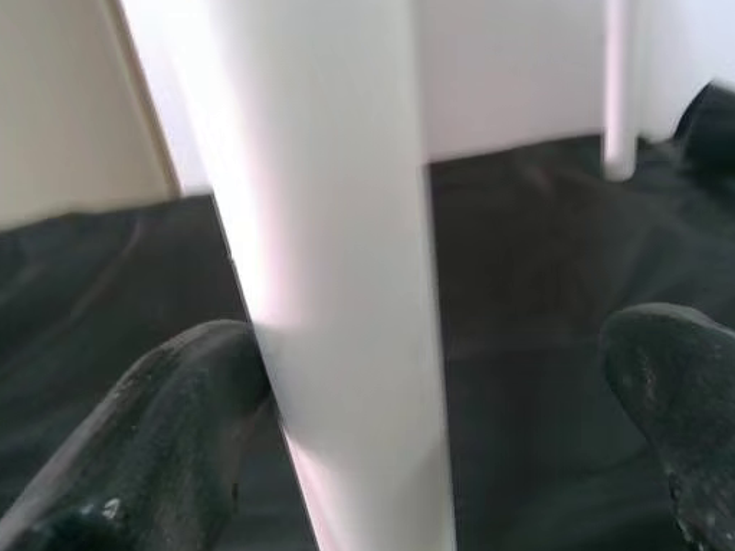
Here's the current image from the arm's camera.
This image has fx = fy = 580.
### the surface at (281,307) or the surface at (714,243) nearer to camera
surface at (281,307)

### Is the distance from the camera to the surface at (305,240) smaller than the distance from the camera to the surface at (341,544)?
yes

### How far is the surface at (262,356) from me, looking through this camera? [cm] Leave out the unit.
9

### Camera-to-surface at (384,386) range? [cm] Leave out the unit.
9

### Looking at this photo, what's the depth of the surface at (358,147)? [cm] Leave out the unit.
7

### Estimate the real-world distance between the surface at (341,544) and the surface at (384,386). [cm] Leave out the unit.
4

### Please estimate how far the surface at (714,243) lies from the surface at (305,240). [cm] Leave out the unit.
37

